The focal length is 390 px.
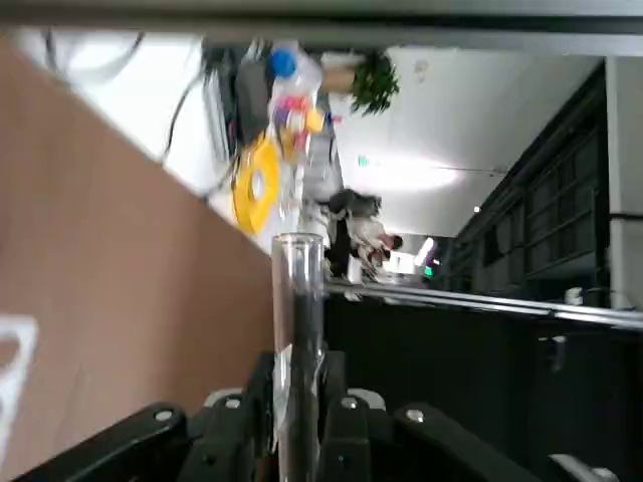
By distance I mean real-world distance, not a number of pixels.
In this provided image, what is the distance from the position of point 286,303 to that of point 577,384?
136.5 centimetres

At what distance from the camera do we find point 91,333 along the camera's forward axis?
410 millimetres

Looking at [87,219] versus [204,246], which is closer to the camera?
[87,219]

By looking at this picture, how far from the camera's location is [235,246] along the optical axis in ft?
2.614

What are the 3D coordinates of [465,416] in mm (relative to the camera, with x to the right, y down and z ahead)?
(445, 531, 1210)

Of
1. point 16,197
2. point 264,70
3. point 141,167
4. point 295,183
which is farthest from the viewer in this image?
point 295,183

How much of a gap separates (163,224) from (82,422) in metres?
0.249

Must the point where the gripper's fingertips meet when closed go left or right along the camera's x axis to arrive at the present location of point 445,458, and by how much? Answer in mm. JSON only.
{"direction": "right", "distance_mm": 36}

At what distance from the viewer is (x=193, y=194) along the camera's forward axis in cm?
59.9

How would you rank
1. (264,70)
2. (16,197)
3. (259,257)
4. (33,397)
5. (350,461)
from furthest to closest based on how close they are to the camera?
(259,257)
(264,70)
(33,397)
(16,197)
(350,461)

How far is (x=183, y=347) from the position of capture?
0.618 metres

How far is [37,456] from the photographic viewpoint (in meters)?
0.357

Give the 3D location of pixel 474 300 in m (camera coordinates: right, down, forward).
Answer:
(0.496, 0.178, 1.275)

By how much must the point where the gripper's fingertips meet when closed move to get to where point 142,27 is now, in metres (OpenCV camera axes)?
(-0.086, -0.165, 0.046)

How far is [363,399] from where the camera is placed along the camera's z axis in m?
0.117

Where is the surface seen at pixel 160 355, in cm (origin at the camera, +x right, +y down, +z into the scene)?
(-23.2, 15.6, 55.2)

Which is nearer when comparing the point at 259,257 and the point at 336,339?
the point at 259,257

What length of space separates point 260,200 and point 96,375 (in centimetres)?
50.2

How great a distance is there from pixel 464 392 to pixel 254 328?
0.711m

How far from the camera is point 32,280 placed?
333 mm

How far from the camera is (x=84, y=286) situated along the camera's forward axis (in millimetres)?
394

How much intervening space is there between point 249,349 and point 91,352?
22.38 inches

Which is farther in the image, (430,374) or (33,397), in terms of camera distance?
(430,374)

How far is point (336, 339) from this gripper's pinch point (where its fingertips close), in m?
1.205

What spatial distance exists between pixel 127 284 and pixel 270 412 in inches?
15.44

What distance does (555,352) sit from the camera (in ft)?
3.954

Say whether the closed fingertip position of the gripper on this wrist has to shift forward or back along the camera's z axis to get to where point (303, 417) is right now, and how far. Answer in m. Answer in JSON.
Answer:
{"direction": "back", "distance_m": 0.018}
